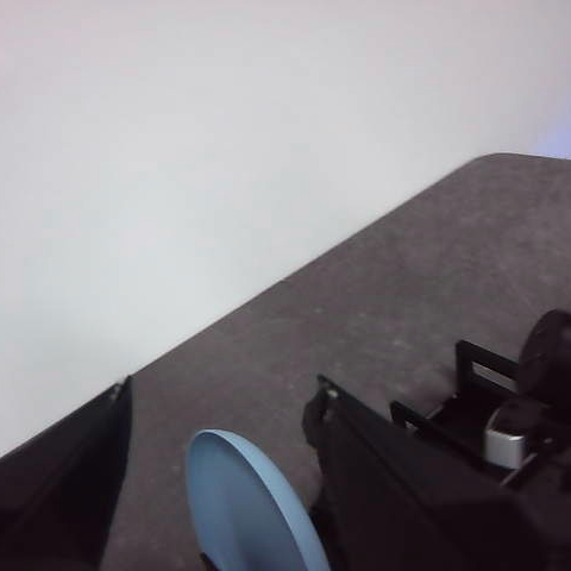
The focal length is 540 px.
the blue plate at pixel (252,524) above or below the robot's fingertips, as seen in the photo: below
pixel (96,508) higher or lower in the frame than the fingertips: lower
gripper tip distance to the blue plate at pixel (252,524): 38.6 centimeters
